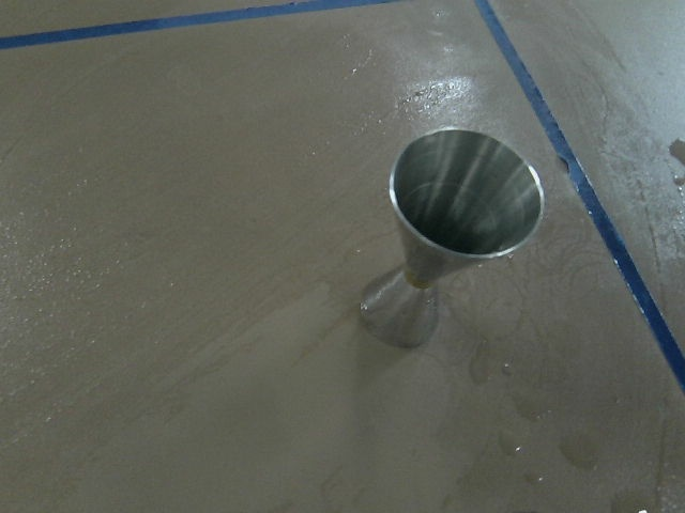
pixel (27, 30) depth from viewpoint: 315 mm.
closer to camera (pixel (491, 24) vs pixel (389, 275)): Pixel (389, 275).
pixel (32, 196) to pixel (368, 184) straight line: 184 mm.
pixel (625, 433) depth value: 242 mm.
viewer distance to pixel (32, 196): 268 mm.
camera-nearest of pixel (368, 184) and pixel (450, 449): Pixel (450, 449).
